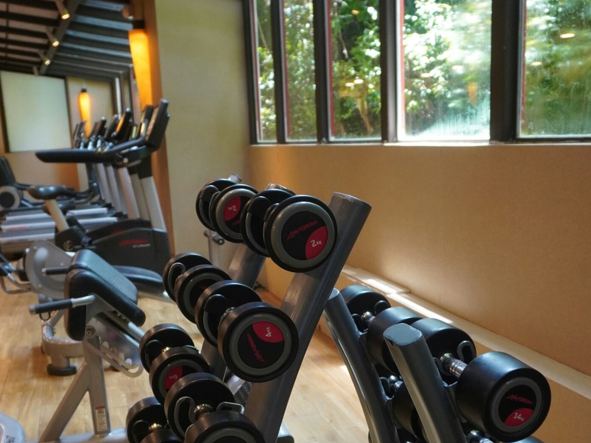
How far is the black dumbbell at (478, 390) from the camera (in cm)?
116.4
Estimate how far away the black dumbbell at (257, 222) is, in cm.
121.8
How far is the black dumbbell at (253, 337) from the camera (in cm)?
108.2
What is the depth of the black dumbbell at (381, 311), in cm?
145.0
